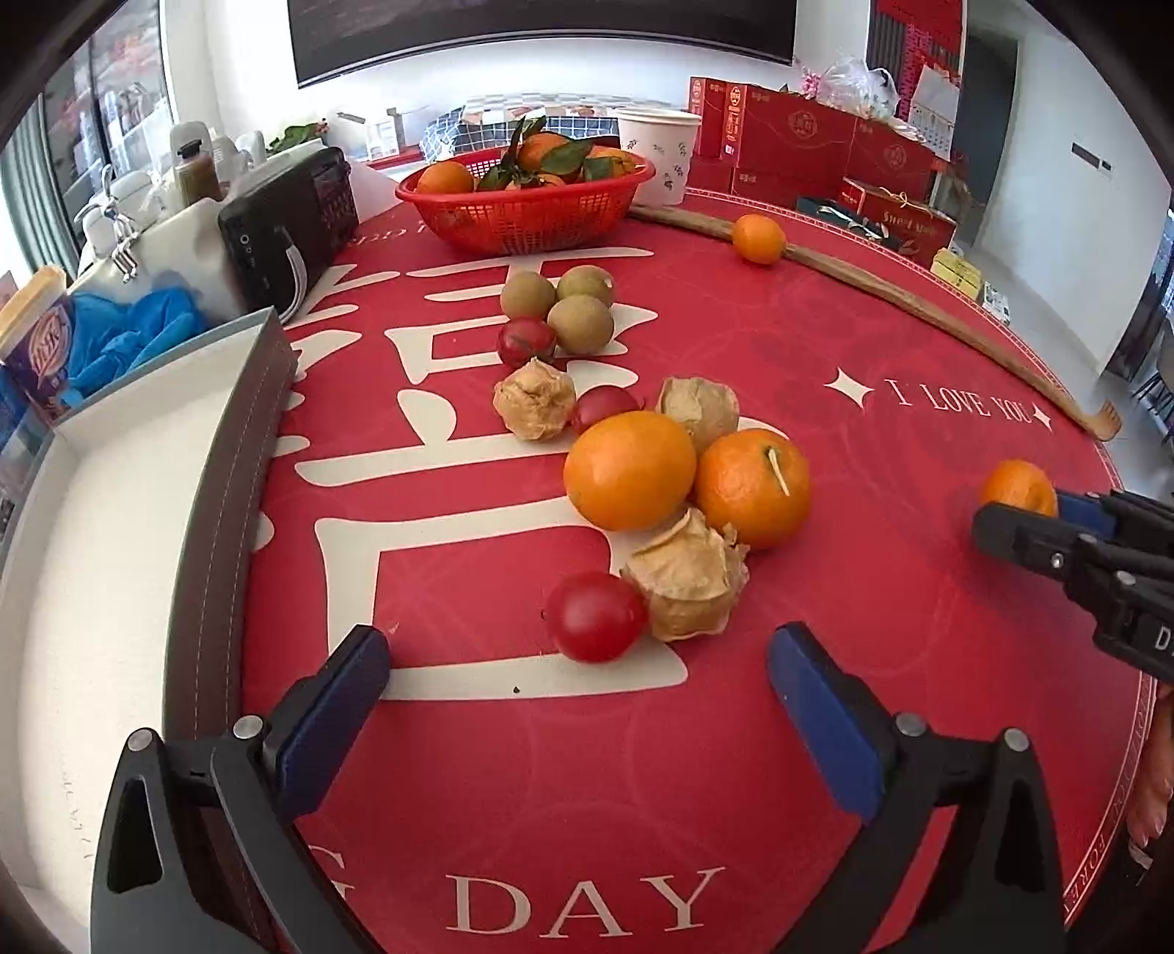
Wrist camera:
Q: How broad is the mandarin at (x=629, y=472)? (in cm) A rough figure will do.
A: 3 centimetres
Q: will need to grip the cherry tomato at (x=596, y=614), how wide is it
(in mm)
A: 22 millimetres
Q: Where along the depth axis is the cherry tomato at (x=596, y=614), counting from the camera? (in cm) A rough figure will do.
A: 10 centimetres
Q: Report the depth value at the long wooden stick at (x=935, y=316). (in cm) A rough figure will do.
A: 21 centimetres
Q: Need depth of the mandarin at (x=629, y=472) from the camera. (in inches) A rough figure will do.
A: 4 inches
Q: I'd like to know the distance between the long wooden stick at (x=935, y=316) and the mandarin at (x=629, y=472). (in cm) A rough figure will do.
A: 28 centimetres
